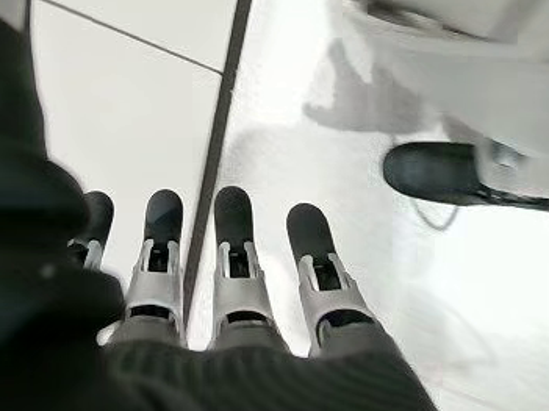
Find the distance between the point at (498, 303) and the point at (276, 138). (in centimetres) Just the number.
28.4
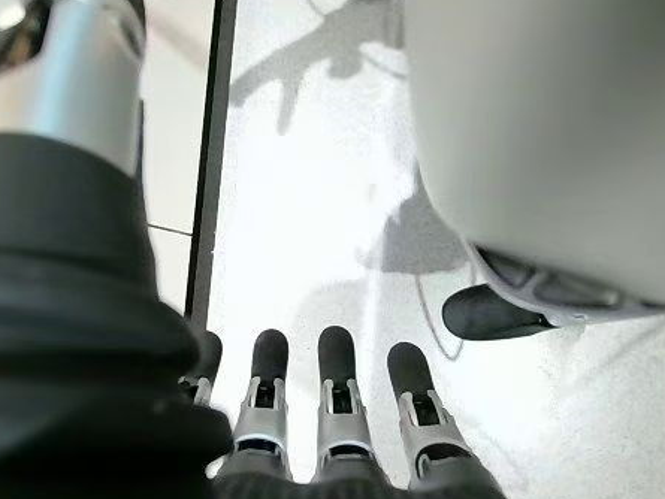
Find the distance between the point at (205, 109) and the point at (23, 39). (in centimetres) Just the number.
61.8
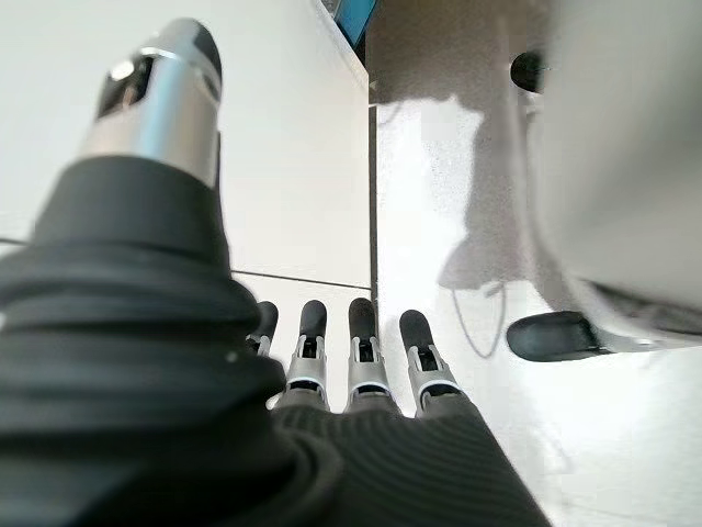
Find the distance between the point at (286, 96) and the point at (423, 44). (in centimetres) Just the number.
43.9
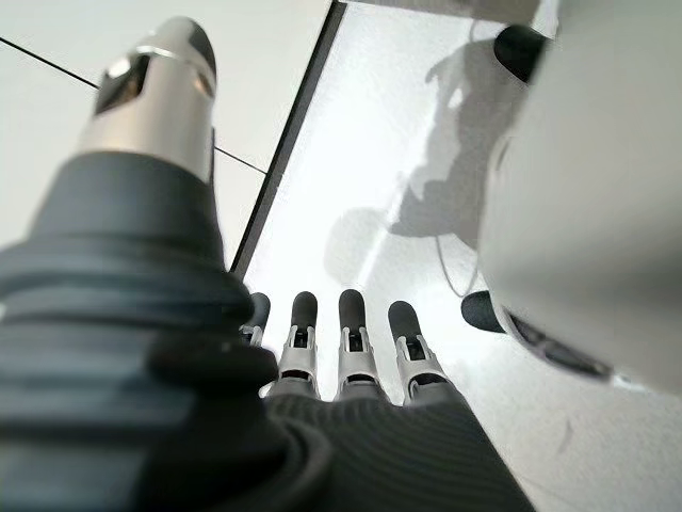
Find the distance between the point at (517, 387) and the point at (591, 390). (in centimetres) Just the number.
9.6
